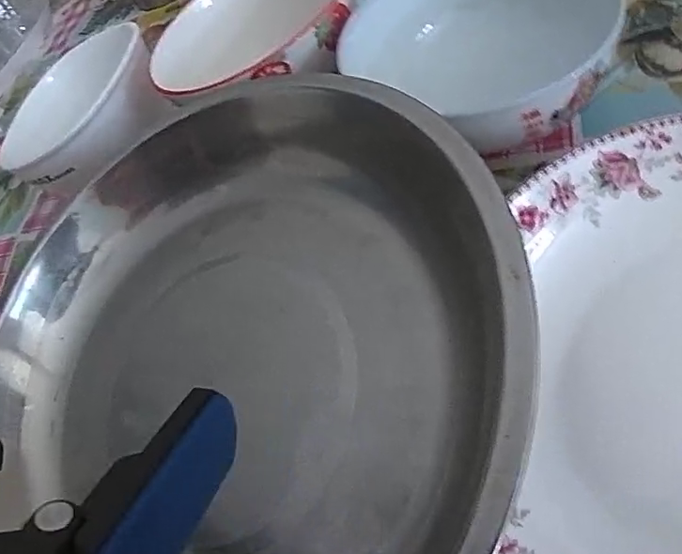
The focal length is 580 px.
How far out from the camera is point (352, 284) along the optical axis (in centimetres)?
19.4

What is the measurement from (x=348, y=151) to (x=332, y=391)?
3.26 inches

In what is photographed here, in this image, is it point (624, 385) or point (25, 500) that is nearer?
point (624, 385)

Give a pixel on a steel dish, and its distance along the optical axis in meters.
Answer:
[272, 315], 0.205 meters

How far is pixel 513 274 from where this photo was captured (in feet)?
0.426

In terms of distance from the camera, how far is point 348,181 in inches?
8.05

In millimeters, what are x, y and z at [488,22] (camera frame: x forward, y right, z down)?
(230, 61, -112)

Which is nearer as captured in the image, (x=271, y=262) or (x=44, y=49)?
(x=271, y=262)

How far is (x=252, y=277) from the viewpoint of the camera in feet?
0.713

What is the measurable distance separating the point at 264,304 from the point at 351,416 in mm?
57

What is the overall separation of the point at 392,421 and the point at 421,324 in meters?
0.030

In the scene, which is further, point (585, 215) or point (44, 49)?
point (44, 49)

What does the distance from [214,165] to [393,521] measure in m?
0.159

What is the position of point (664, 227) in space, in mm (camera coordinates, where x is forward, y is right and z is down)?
(175, 110, -16)

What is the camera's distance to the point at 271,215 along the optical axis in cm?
22.3

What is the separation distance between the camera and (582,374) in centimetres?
17.0

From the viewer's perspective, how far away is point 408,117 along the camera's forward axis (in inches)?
6.74

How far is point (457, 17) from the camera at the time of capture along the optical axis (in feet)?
0.773
